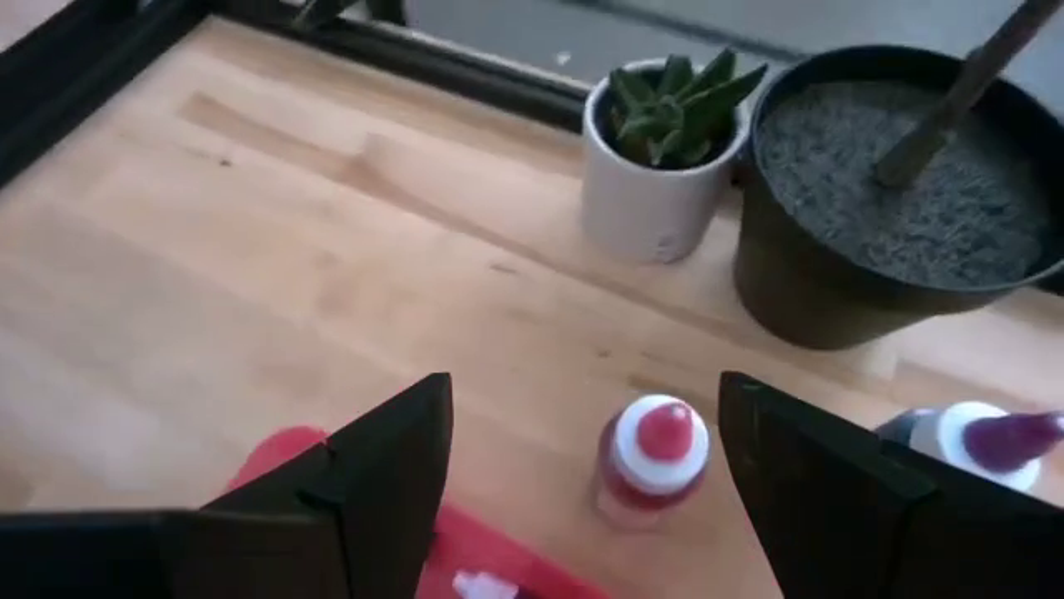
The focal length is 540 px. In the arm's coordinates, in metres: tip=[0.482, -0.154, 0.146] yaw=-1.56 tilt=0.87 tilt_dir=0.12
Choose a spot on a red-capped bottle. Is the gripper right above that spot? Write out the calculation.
Red-capped bottle: pixel (655, 435)
Spot straight below the gripper: (602, 465)
Gap right in the picture ≈ 0.016 m
Gap up in the picture ≈ 0.004 m
Picture right, in the arm's axes = (cos(yaw), sin(yaw)) = (cos(-1.56), sin(-1.56)) = (0.011, -1.000)
Picture up, in the arm's axes = (-sin(yaw), cos(yaw)) = (1.000, 0.011)
Move = gap right × picture right + gap up × picture up = 0.016 × (0.011, -1.000) + 0.004 × (1.000, 0.011) = (0.004, -0.016) m
Target = tip + move = (0.482, -0.154) + (0.004, -0.016) = (0.486, -0.170) m
Length of the move = √(0.004² + (-0.016)²) = 0.016 m
Lined up (within 0.02 m)? 0.016 < 0.02, so yes
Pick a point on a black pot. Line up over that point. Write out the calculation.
Black pot: pixel (822, 300)
Spot straight below the gripper: (602, 465)
Gap right in the picture ≈ 0.090 m
Gap up in the picture ≈ 0.068 m
Picture right, in the arm's axes = (cos(yaw), sin(yaw)) = (cos(-1.56), sin(-1.56)) = (0.011, -1.000)
Picture up, in the arm's axes = (-sin(yaw), cos(yaw)) = (1.000, 0.011)
Move = gap right × picture right + gap up × picture up = 0.090 × (0.011, -1.000) + 0.068 × (1.000, 0.011) = (0.069, -0.089) m
Target = tip + move = (0.482, -0.154) + (0.069, -0.089) = (0.551, -0.243) m
Length of the move = √(0.069² + (-0.089)²) = 0.113 m
Already lined up (within 0.02 m)? 0.113 ≥ 0.02, so no
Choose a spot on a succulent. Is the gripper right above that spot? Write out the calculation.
Succulent: pixel (674, 102)
Spot straight below the gripper: (602, 465)
Gap right in the picture ≈ 0.039 m
Gap up in the picture ≈ 0.150 m
Picture right, in the arm's axes = (cos(yaw), sin(yaw)) = (cos(-1.56), sin(-1.56)) = (0.011, -1.000)
Picture up, in the arm's axes = (-sin(yaw), cos(yaw)) = (1.000, 0.011)
Move = gap right × picture right + gap up × picture up = 0.039 × (0.011, -1.000) + 0.150 × (1.000, 0.011) = (0.150, -0.037) m
Target = tip + move = (0.482, -0.154) + (0.150, -0.037) = (0.632, -0.191) m
Length of the move = √(0.150² + (-0.037)²) = 0.154 m
Lined up (within 0.02 m)? 0.154 ≥ 0.02, so no
